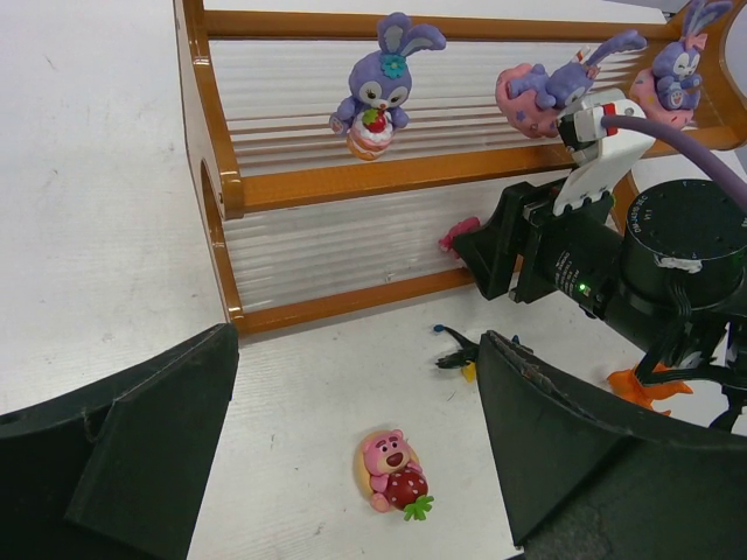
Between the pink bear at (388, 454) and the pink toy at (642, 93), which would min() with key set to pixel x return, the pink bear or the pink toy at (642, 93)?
The pink bear
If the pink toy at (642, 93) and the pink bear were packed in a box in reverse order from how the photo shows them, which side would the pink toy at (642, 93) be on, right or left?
Left
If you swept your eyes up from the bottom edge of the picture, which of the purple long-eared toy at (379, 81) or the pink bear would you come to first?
The pink bear
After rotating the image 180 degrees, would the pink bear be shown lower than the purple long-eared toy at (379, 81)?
No
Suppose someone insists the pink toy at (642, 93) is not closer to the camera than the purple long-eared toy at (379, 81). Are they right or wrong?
Right
